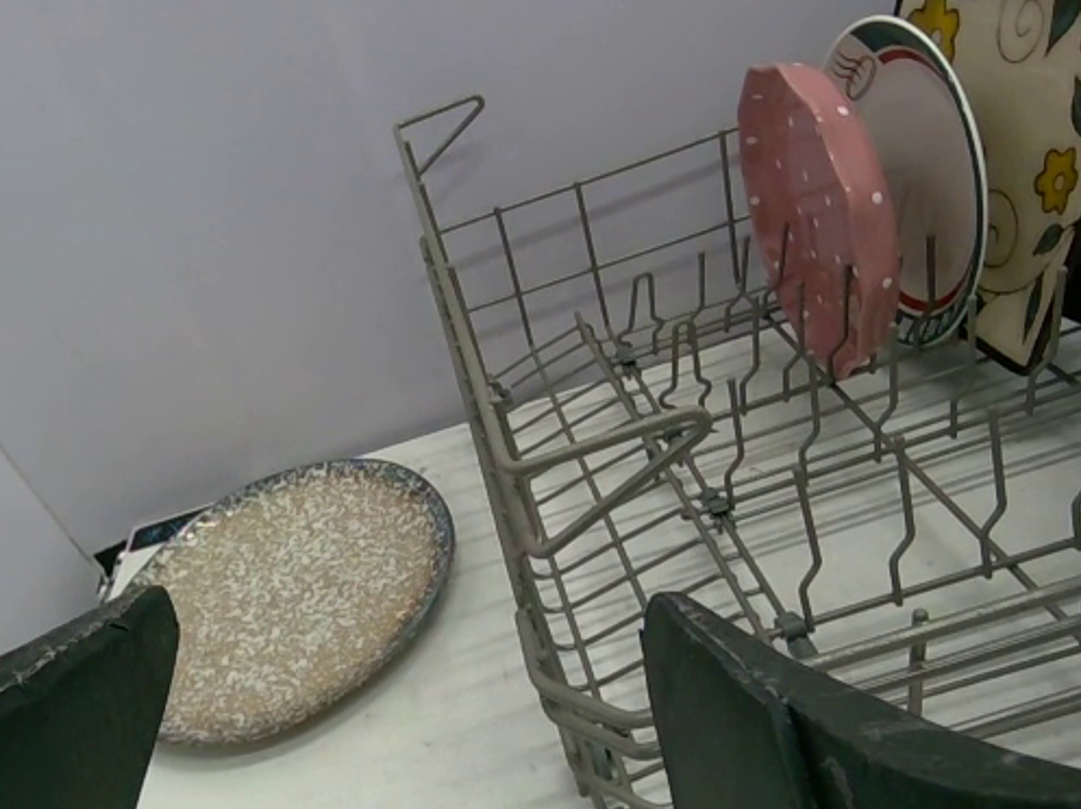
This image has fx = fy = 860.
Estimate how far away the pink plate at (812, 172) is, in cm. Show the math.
Physical size ≈ 17.0 cm
Edge pixels: (780, 66), (864, 361)
Size in pixels = √((864 - 780)² + (361 - 66)²) = 307 px
Distance = focal length × physical size / size in pixels = 860 × 17.0 / 307 = 47.6 cm
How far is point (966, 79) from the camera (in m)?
0.51
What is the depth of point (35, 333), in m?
0.66
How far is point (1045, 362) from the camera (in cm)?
47.9
